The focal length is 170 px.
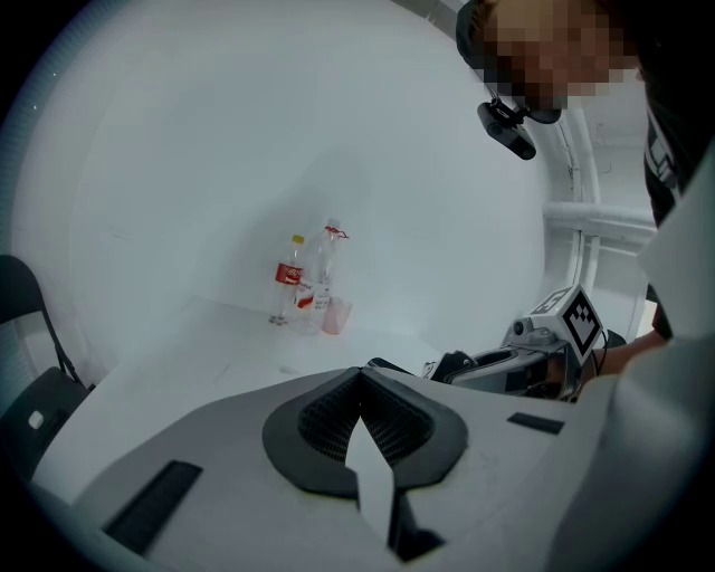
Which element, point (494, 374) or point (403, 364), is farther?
point (403, 364)

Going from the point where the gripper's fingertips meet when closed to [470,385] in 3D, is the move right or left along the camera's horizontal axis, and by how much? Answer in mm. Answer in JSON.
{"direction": "right", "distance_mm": 104}

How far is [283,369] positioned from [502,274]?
1175mm

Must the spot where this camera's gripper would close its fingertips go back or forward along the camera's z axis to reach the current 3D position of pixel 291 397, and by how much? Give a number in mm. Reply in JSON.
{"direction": "back", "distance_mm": 44}

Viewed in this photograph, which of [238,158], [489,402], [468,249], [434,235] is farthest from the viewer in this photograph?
[468,249]

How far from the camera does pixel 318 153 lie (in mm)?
386

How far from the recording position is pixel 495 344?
1056mm

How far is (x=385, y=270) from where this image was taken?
0.548 metres

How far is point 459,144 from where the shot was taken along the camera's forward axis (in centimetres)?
52.6

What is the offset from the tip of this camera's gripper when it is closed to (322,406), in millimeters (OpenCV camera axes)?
(-24, 1, -44)

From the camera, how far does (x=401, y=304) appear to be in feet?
1.990

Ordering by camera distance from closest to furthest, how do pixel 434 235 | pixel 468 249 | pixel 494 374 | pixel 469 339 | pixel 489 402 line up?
pixel 489 402 < pixel 494 374 < pixel 434 235 < pixel 468 249 < pixel 469 339

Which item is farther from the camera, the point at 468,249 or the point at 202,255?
the point at 468,249

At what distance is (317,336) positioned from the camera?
44.7 cm

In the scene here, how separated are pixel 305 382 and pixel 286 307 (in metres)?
0.382

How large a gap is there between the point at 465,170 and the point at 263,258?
2.750 feet

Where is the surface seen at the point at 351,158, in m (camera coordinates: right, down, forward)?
(-0.018, -0.367, 0.417)

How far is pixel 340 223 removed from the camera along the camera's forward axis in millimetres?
458

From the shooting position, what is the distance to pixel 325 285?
412mm

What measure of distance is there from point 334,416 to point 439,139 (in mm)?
826

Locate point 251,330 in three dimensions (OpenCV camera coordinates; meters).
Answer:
(-0.251, 0.106, 0.356)

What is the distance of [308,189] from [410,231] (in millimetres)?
346

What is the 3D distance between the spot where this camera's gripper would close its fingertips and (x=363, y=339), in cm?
42.7

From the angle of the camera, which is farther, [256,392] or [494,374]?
[494,374]

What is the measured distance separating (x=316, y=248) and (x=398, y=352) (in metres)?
0.395

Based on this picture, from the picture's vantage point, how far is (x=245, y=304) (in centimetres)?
42.9

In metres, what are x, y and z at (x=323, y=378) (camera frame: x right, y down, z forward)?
(-0.020, 0.054, 0.089)
